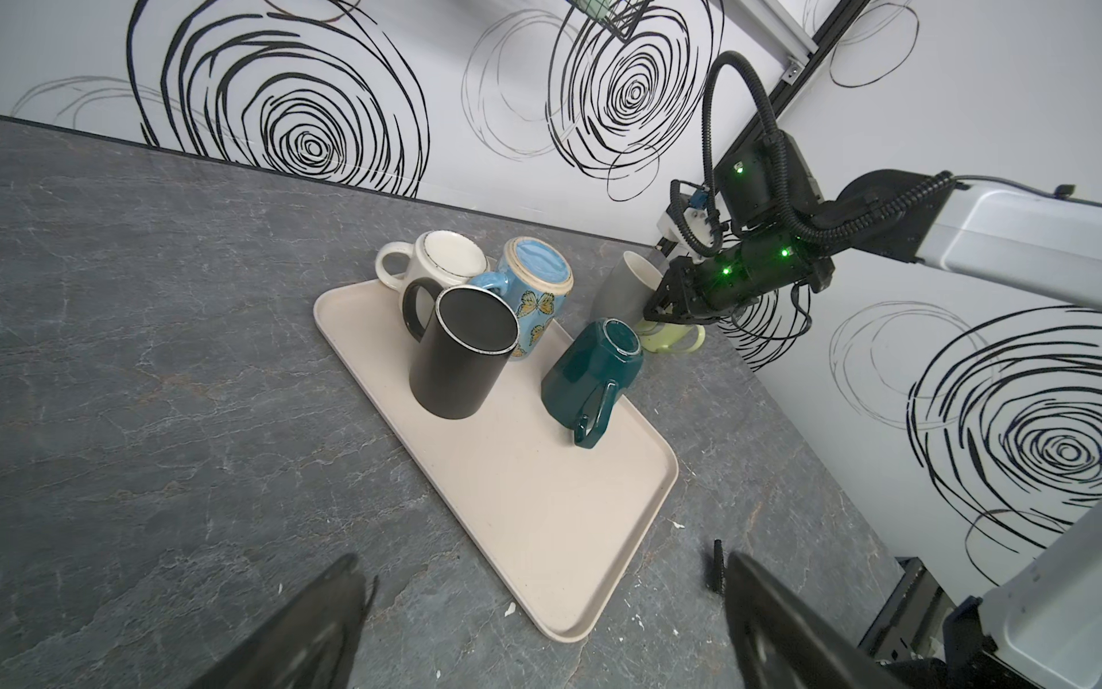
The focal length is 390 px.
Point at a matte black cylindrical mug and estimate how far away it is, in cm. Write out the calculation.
Pixel: (468, 336)
Opposite edges: (442, 416), (466, 284)
Size in pixels = √((466 - 442)² + (416 - 284)²) = 134 px
True size ≈ 12.0 cm
Depth = focal length · true size / size in pixels = 390 · 12.0 / 134 = 34.9 cm
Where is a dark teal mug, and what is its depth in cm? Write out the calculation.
Pixel: (594, 369)
Opposite edges: (562, 424), (622, 321)
Size in pixels = √((622 - 562)² + (424 - 321)²) = 119 px
True size ≈ 12.8 cm
Depth = focal length · true size / size in pixels = 390 · 12.8 / 119 = 41.9 cm
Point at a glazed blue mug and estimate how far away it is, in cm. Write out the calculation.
Pixel: (530, 281)
Opposite edges: (496, 266), (551, 319)
Size in pixels = √((551 - 496)² + (319 - 266)²) = 76 px
True size ≈ 7.9 cm
Depth = focal length · true size / size in pixels = 390 · 7.9 / 76 = 40.5 cm
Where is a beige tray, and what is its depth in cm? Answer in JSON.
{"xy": [553, 506], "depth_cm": 37.6}
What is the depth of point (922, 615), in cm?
54.1
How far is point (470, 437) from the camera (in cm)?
37.9
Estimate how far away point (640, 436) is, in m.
0.493
